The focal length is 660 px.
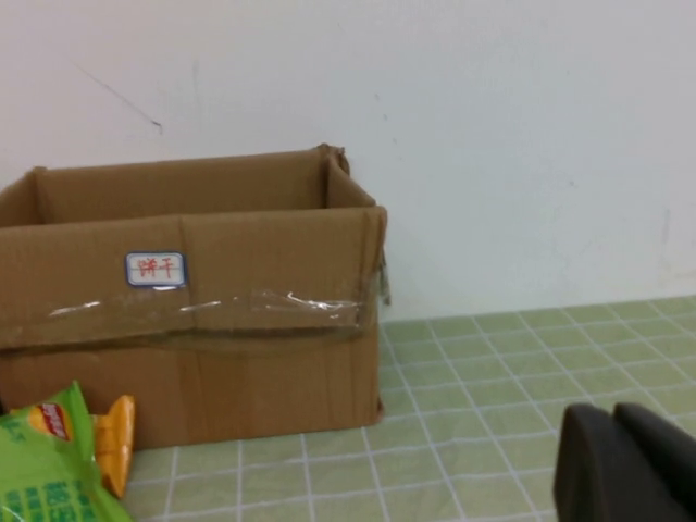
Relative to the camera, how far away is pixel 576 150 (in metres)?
0.67

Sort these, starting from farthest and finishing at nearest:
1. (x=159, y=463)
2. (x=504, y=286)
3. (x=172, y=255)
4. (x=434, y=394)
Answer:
(x=504, y=286), (x=434, y=394), (x=159, y=463), (x=172, y=255)

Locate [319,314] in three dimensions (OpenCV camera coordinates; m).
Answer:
(-0.019, 0.028, 0.472)

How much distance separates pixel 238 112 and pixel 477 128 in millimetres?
230

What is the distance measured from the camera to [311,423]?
1.752 feet

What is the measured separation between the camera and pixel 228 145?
24.42 inches

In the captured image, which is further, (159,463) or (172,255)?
(159,463)

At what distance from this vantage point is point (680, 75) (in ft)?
2.13

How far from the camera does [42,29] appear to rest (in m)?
0.56

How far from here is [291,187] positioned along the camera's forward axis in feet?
2.03

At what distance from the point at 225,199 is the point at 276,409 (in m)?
0.21

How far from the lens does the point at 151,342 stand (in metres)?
0.47

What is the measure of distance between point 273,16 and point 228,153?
128 mm

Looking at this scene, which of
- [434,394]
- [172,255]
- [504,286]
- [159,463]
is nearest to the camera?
[172,255]

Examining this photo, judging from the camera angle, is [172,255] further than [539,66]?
No

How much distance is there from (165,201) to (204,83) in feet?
0.37

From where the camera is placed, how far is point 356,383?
522 millimetres

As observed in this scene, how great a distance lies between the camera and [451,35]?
0.61 metres

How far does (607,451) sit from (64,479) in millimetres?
404

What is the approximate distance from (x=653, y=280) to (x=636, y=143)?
0.16 metres

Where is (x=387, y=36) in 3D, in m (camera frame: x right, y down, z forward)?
(0.038, -0.216, 0.598)

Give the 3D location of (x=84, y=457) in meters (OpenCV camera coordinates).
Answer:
(-0.179, 0.125, 0.456)

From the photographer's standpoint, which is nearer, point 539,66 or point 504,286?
point 539,66
